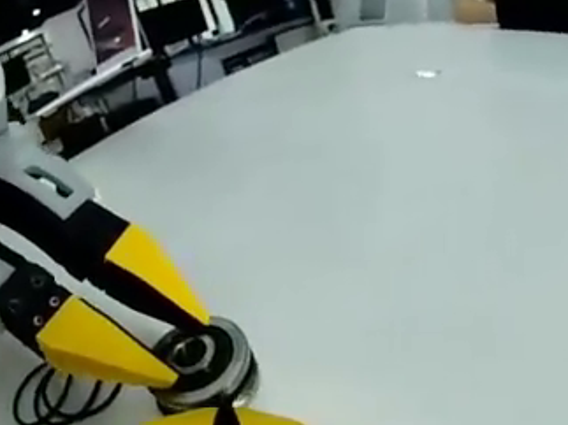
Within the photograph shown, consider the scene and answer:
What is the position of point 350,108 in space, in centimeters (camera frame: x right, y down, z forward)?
(7.5, -11.3, 38.9)

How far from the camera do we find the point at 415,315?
0.476ft

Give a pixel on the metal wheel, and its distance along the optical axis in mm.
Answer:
[210,360], 125 mm

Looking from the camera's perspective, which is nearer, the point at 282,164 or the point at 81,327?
the point at 81,327

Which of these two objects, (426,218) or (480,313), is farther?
(426,218)

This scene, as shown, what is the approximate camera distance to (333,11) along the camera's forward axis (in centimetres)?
222.1

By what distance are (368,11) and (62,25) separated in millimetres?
3904

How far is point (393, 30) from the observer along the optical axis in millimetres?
871

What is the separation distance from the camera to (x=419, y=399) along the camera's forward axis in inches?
4.41

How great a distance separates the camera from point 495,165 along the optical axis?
0.740 feet

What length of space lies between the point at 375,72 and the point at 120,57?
0.545 meters

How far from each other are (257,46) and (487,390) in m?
2.240

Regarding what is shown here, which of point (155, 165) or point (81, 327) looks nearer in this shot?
point (81, 327)

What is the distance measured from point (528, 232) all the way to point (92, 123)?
3.382m

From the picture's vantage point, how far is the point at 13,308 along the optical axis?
0.318 feet

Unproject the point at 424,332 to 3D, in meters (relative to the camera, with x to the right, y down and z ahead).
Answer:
(0.058, 0.047, 0.136)

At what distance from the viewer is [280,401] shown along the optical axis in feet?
0.411

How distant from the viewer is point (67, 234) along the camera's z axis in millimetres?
128
